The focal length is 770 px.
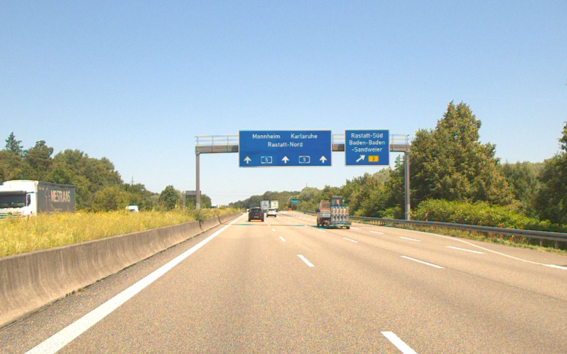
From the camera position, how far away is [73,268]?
14.1m

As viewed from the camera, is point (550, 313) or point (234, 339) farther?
point (550, 313)

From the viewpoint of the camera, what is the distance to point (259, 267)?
20.6m

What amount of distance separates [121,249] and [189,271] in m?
1.89

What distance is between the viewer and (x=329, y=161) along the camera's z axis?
76836mm

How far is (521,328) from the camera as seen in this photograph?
10205mm

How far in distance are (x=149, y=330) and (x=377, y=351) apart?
2.99 metres

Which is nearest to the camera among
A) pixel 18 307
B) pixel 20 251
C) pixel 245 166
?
pixel 18 307

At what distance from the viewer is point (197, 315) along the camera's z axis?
1120 cm

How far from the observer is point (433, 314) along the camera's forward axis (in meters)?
11.6

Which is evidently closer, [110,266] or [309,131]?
[110,266]

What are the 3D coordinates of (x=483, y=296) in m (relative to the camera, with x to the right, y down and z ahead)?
(3.74, 2.13, 14.35)

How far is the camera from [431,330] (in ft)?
32.7

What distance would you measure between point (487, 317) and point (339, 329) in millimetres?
2578

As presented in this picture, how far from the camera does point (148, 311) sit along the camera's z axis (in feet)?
37.6

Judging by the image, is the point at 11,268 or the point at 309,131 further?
the point at 309,131

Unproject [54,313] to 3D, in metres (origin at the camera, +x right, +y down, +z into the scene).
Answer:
(-3.32, 1.88, 11.12)

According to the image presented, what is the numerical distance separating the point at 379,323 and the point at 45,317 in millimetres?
4668

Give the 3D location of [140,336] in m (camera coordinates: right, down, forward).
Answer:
(-1.72, 1.83, 9.21)

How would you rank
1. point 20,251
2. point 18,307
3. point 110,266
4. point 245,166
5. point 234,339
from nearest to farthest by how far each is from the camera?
point 234,339 < point 18,307 < point 20,251 < point 110,266 < point 245,166

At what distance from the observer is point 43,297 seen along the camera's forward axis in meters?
11.6

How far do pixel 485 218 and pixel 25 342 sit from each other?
46.2 meters

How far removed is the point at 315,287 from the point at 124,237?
22.0 ft
